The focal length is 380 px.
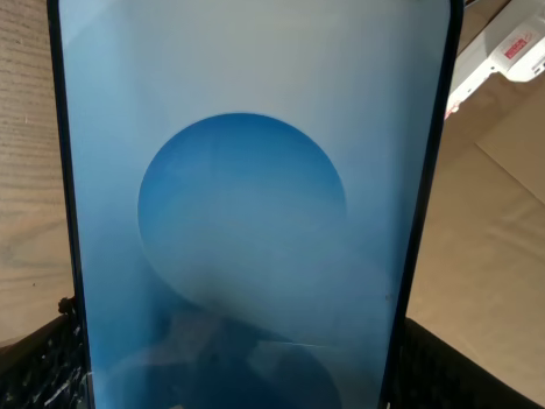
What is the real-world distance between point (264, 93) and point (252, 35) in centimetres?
1.0

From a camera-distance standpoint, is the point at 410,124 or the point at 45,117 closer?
the point at 410,124

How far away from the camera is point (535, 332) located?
744mm

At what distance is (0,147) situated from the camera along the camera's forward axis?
17.1cm

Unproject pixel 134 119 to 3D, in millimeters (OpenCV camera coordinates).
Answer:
(-26, -16, 70)

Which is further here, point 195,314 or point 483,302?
point 483,302

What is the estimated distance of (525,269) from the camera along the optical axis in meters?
0.749

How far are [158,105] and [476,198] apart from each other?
0.841 m

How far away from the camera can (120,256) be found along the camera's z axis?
7.9 centimetres

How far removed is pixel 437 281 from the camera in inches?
33.32

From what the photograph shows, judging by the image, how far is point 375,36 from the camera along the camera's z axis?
6.8 cm

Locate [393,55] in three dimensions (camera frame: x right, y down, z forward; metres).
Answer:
(0.021, -0.026, 0.069)

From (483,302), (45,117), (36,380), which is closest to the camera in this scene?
(36,380)

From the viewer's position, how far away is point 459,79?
15.80 inches

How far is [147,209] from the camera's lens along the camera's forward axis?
0.249ft

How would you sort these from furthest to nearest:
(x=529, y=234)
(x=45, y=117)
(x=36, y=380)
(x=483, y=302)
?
(x=483, y=302) → (x=529, y=234) → (x=45, y=117) → (x=36, y=380)

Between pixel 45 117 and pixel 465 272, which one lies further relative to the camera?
pixel 465 272

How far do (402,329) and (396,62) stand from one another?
0.057 meters

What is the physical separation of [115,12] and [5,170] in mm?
163

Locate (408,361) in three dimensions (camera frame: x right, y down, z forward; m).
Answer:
(0.029, 0.034, 0.085)

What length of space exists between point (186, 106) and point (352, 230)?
4.1 centimetres

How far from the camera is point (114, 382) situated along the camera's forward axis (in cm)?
8.9

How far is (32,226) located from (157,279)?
0.633 ft
